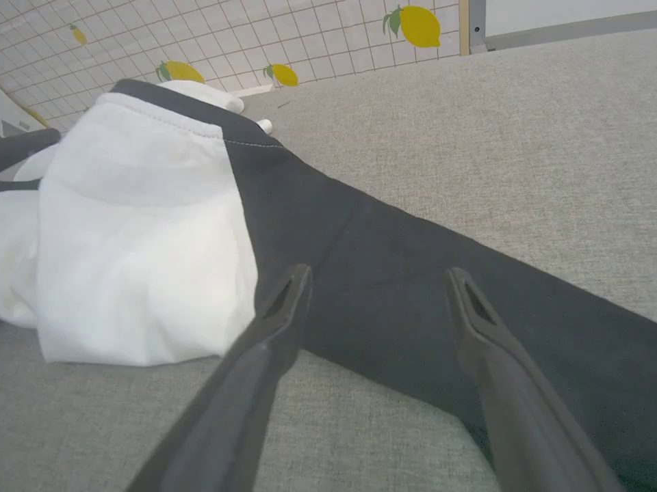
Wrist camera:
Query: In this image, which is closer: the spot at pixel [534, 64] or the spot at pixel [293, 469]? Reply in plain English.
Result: The spot at pixel [293, 469], by the look of it.
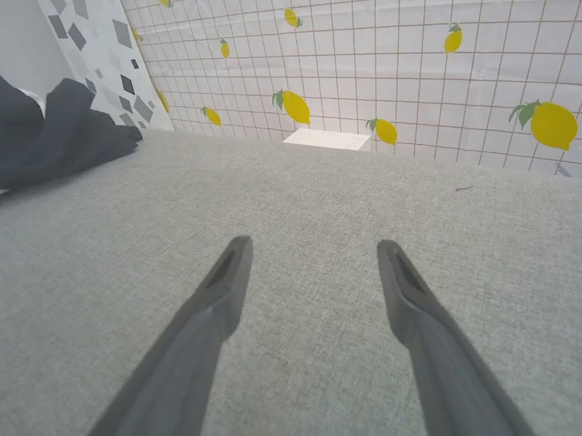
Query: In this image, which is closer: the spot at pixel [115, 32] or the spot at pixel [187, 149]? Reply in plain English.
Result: The spot at pixel [187, 149], by the look of it.
